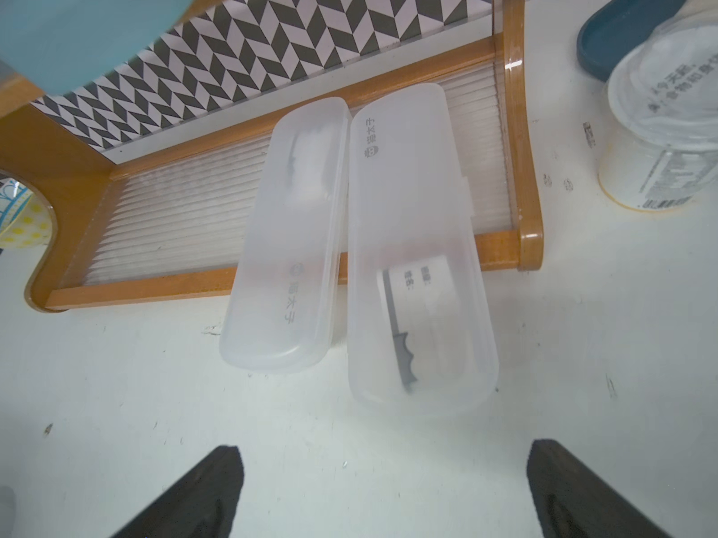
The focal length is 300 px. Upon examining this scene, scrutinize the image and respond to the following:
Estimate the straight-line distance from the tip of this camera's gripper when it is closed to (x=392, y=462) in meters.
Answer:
0.091

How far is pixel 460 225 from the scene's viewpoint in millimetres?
164

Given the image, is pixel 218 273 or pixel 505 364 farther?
pixel 218 273

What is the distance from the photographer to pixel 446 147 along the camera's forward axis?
7.45 inches

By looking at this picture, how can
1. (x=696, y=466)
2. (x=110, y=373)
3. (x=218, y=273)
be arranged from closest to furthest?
(x=696, y=466) → (x=218, y=273) → (x=110, y=373)

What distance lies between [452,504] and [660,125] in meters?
0.194

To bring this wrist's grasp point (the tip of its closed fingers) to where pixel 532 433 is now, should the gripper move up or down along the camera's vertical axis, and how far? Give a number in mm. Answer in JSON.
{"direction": "down", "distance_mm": 25}

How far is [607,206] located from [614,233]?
1.7 centimetres

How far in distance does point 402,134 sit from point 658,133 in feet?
0.425

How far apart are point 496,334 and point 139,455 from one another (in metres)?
0.276

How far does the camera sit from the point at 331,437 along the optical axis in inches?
7.28

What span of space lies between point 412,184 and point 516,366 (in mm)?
114

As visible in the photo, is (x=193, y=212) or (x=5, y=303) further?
(x=5, y=303)

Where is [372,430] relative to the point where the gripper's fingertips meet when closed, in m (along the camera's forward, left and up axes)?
(0.085, -0.004, -0.037)

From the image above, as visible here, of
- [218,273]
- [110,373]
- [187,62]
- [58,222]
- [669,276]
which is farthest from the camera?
[187,62]

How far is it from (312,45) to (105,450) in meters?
0.446

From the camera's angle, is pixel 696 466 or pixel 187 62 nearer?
pixel 696 466

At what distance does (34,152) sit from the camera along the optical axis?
1.095ft

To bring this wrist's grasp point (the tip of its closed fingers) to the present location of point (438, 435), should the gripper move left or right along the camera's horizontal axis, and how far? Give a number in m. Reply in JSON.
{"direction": "right", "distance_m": 0.041}

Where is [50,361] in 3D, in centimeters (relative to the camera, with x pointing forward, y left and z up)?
(30.9, 32.4, -9.0)

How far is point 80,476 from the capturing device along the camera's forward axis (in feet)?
0.786

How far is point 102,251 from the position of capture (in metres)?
0.329

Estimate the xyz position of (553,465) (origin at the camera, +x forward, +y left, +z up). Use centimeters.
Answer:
(7.6, -4.9, -4.7)

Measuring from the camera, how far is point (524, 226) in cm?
15.9

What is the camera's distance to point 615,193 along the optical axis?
0.576ft

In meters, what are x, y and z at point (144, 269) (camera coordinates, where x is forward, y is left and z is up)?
(0.291, 0.210, -0.001)

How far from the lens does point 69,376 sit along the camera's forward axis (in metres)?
0.289
